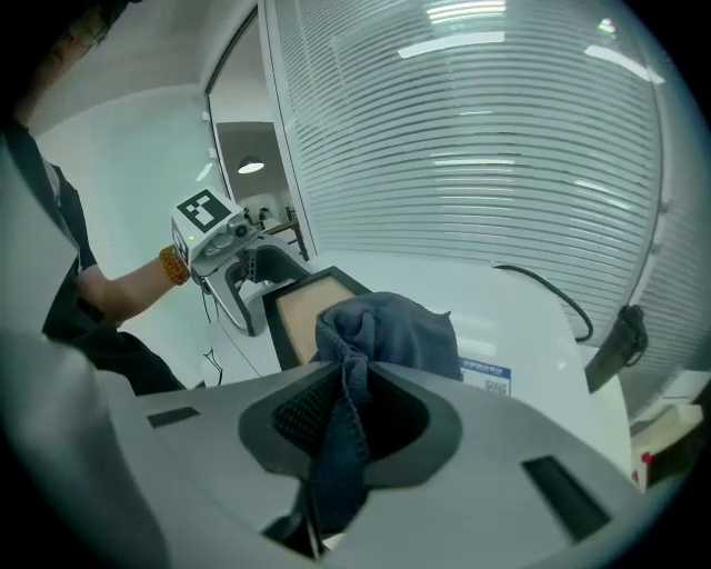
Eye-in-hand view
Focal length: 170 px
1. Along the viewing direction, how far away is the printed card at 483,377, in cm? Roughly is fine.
about 9 centimeters
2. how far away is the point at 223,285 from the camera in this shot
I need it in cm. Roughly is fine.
about 16 centimeters
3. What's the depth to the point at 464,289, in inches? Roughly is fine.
about 7 inches
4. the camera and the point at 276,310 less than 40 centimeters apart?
yes
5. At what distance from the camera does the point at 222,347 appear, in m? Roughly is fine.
about 0.16 meters
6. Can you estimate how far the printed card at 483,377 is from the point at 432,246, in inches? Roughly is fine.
about 15 inches
